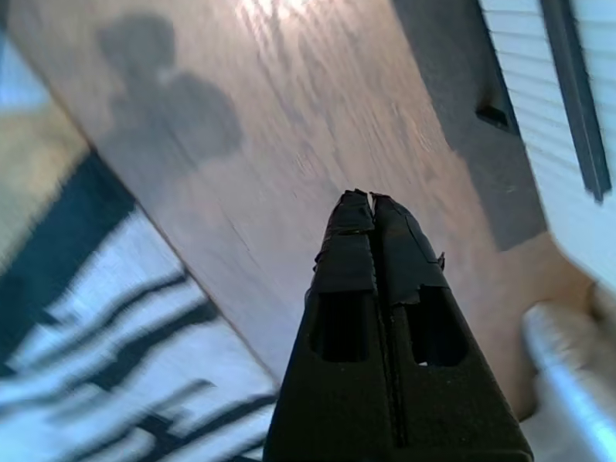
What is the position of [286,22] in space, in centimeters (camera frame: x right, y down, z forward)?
(-2.5, -24.3, 57.8)

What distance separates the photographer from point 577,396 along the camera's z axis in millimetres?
706

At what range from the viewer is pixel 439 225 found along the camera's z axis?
71.8 cm

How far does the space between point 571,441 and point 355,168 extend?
1.843 feet

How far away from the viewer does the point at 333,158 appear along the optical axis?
0.65 m

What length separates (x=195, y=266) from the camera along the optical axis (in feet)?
2.25

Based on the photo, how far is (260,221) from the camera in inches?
26.58

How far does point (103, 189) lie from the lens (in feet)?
2.05

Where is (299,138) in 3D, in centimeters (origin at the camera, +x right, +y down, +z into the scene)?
(-1.1, -11.8, 63.6)

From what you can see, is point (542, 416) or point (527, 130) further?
point (542, 416)

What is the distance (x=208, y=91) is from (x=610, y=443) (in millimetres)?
707

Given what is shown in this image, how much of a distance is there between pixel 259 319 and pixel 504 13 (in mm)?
508

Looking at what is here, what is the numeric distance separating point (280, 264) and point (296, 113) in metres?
0.21

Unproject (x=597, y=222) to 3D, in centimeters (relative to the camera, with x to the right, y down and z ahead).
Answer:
(27.7, -0.8, 46.6)

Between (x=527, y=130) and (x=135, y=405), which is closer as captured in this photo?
(x=527, y=130)

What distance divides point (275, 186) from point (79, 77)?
26.1cm

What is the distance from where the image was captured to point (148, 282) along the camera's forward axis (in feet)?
2.24

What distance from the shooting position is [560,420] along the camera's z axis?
31.98 inches

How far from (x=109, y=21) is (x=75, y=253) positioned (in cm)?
28.8

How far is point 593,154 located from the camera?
390 millimetres
